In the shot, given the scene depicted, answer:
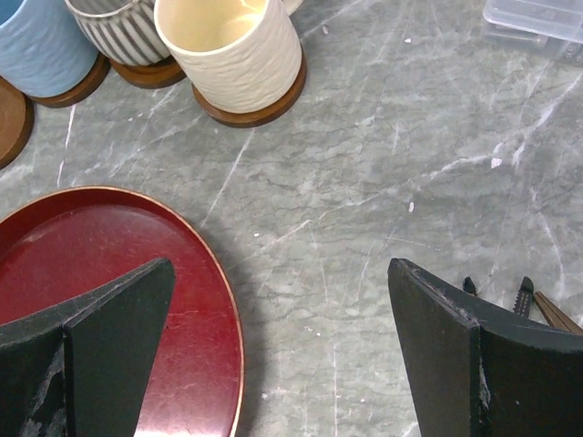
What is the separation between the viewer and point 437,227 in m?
0.308

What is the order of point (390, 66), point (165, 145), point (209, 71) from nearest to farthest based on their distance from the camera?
point (209, 71) → point (390, 66) → point (165, 145)

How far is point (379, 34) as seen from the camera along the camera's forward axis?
35.7 cm

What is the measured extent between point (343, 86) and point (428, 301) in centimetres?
28.5

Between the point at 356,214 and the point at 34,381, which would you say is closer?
the point at 34,381

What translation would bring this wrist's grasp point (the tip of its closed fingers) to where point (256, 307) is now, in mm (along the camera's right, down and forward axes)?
(-24, 54, 173)

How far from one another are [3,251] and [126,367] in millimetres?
349

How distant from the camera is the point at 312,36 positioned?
14.59 inches

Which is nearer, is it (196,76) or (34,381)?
(34,381)

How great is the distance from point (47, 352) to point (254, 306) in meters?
0.251

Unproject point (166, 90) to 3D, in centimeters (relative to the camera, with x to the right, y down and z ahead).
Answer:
(-12.4, -12.7, 39.1)

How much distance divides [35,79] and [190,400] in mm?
330

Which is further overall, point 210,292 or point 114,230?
point 114,230

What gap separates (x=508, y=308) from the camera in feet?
0.933

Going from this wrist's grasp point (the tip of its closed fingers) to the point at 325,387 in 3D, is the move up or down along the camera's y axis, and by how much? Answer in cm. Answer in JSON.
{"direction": "down", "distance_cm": 10.9}

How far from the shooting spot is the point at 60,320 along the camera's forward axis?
8.6 cm

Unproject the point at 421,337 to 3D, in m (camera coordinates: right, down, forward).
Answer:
(0.037, 0.034, 0.112)

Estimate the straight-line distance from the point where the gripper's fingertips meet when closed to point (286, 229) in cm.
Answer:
18.3

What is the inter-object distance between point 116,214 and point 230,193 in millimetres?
111

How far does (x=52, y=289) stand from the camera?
14.24 inches

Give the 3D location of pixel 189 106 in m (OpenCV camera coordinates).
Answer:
(-0.098, -0.108, 0.381)

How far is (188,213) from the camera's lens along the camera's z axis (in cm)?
35.4

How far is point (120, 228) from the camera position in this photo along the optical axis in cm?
36.1

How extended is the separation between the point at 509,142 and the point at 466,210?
66mm

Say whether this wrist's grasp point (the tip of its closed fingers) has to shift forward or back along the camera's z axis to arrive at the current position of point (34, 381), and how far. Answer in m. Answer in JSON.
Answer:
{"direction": "back", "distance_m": 0.077}

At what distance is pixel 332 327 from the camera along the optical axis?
0.307 metres

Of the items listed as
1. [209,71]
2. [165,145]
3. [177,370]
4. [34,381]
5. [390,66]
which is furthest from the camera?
[165,145]
